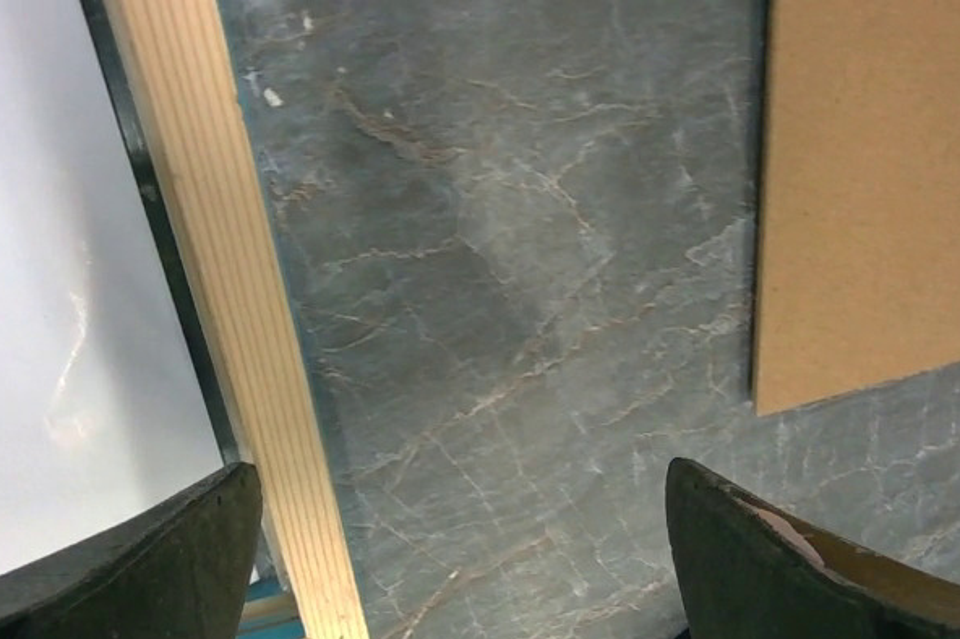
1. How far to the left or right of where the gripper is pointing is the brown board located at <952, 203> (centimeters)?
13.3 cm right.
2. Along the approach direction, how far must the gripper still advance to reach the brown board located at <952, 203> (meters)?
0.077 m.
